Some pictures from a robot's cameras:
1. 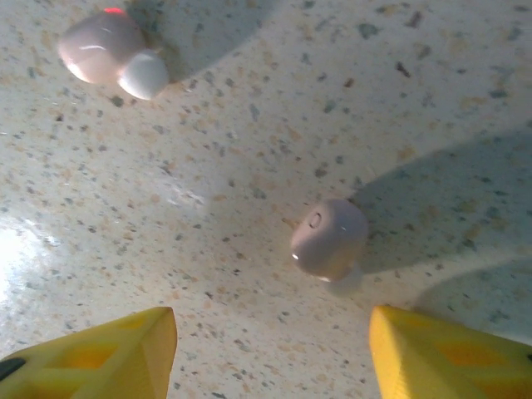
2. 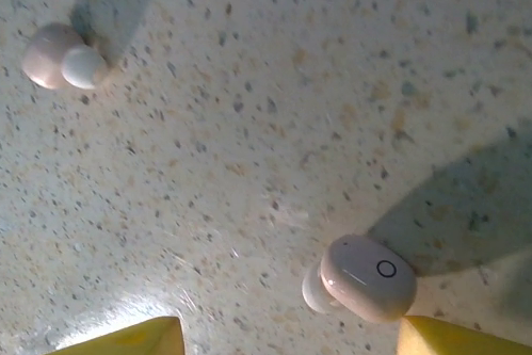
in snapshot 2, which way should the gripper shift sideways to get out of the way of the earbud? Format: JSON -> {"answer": "left"}
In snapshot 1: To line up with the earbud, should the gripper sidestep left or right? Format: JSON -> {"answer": "left"}
